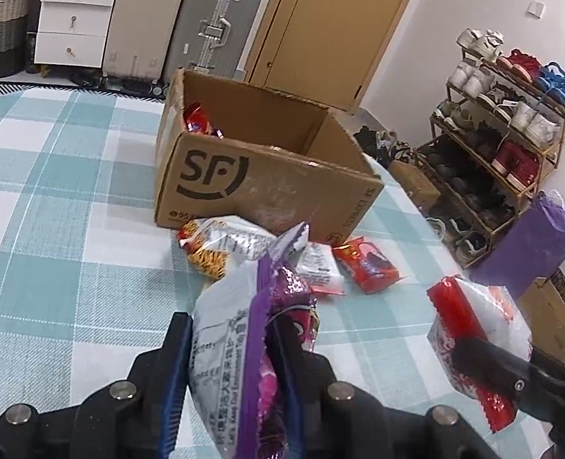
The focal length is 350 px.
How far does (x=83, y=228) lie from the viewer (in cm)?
31.2

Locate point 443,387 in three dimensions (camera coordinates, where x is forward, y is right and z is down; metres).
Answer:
(0.358, 0.199, 0.185)

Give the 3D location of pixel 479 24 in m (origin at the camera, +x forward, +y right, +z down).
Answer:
(1.842, 1.433, -1.405)

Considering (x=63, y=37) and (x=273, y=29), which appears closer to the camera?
(x=63, y=37)

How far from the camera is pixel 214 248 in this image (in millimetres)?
296

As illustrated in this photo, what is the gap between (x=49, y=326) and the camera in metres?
0.225

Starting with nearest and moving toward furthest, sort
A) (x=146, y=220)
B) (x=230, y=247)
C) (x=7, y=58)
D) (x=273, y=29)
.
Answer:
(x=230, y=247) → (x=146, y=220) → (x=7, y=58) → (x=273, y=29)

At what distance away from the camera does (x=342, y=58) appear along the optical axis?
2536 mm

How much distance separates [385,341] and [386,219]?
272mm

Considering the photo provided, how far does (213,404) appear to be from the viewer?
8.5cm

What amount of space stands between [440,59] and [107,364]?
2730mm

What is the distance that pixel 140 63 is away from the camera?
64.42 inches

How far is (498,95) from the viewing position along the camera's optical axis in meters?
1.549

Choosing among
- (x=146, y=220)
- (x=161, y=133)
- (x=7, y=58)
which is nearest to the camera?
(x=146, y=220)

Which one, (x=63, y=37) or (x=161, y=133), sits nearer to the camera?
(x=161, y=133)

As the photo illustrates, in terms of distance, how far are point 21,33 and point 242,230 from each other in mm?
2050

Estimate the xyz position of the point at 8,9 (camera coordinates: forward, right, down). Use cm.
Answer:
(113.2, -138.5, -119.7)

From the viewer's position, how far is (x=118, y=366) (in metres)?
0.232

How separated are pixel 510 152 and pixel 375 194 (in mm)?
1618

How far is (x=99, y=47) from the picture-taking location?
4.931 ft

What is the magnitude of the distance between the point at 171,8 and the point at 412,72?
1876mm

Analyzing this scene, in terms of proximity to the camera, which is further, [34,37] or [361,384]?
[34,37]

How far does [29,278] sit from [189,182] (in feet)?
0.581
